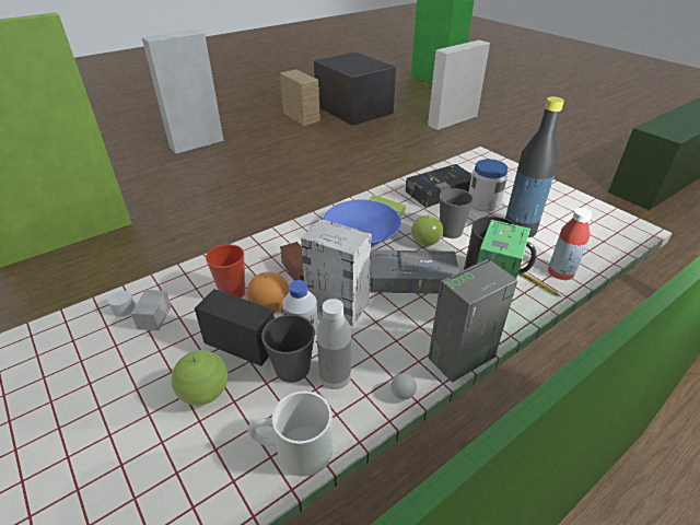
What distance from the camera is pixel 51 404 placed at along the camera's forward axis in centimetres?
72.6

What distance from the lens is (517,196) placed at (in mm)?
1018

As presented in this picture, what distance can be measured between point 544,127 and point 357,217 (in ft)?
1.45

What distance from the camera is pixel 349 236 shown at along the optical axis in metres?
0.79

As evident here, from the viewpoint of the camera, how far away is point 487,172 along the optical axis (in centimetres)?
108.8

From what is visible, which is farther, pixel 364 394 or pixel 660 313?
pixel 364 394

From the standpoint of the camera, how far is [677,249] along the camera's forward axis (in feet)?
6.75

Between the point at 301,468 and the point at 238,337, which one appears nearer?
the point at 301,468

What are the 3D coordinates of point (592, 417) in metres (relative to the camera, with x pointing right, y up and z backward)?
(0.316, -0.202, -0.617)

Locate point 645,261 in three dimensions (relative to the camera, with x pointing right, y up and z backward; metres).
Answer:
(1.249, 0.002, -1.992)

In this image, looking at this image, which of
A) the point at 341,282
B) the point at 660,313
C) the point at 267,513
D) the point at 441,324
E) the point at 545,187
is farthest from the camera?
the point at 545,187

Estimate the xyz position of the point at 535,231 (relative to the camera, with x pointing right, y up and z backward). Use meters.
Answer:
(0.418, 0.070, -1.063)

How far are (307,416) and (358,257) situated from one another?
0.849 ft

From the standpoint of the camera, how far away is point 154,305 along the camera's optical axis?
32.86 inches

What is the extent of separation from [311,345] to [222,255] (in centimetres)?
29.3

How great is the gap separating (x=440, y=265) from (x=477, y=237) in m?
0.09

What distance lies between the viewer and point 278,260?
1.00m

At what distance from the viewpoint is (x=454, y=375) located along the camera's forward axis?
0.75m

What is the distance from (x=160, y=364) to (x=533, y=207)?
31.46 inches

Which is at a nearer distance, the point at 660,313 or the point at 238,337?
the point at 660,313

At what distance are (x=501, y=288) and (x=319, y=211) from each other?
580mm

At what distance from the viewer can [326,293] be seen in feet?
2.74

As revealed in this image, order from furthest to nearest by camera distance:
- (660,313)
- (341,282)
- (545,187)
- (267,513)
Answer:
(545,187) → (341,282) → (267,513) → (660,313)
